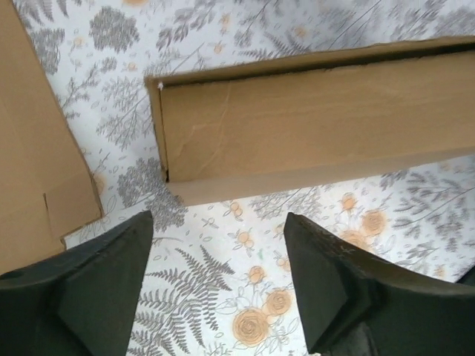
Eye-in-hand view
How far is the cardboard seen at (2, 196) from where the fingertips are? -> ~0.313 metres
